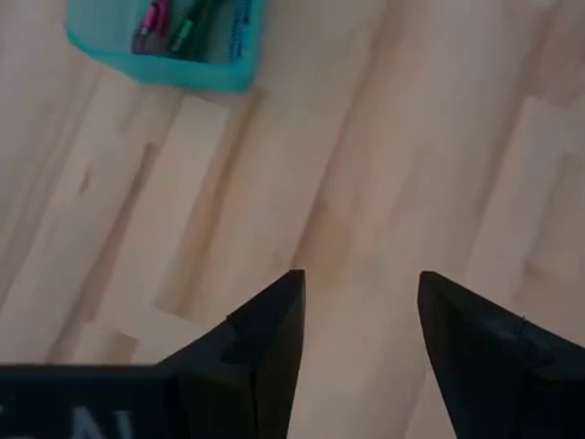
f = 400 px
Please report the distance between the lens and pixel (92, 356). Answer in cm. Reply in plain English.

The distance between the lens and pixel (92, 356) is 33.7 centimeters.

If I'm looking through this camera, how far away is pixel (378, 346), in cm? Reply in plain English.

Pixel (378, 346) sits 32.9 centimeters from the camera.

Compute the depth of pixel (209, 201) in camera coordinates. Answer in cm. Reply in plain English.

Looking through the camera, pixel (209, 201) is about 34.0 centimeters away.

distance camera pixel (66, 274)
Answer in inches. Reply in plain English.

From the viewpoint of this photo, pixel (66, 274) is 13.4 inches away.

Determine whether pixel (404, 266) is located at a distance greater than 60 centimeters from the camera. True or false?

false

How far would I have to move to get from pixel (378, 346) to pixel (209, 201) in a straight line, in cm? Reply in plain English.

Pixel (209, 201) lies at a distance from pixel (378, 346) of about 18.8 centimeters.

